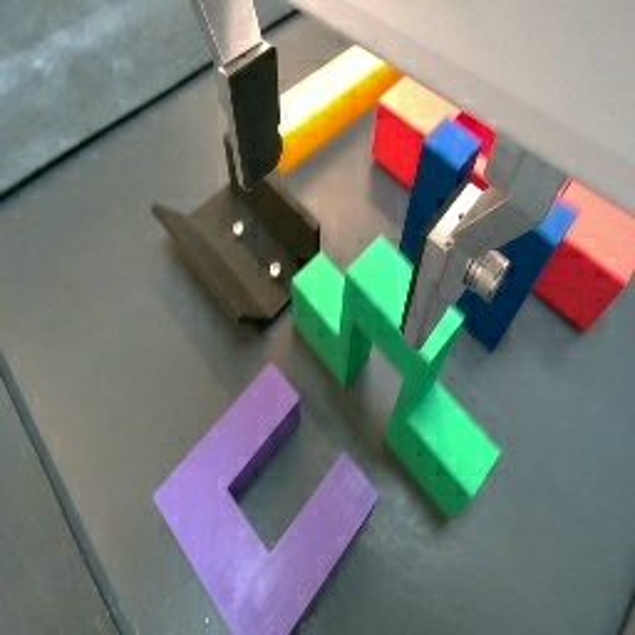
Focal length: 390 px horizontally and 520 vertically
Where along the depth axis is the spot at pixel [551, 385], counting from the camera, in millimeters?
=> 301 mm
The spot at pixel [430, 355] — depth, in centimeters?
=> 19.8 cm
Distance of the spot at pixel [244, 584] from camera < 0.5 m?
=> Yes
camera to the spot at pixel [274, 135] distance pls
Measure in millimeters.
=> 175 mm
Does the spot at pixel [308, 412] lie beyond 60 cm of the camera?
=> No
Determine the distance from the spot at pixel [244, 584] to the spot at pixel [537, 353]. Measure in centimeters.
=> 25.8 cm
